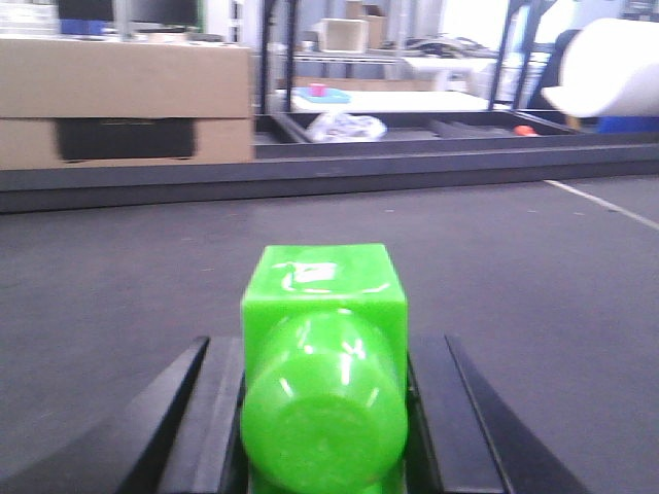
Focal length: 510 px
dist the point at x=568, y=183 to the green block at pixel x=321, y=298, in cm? 127.1cm
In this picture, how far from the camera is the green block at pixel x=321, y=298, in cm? 9.9cm
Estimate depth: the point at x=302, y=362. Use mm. 87mm
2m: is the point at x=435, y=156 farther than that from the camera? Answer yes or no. no
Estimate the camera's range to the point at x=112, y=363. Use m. 0.542m
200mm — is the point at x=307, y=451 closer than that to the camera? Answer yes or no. yes
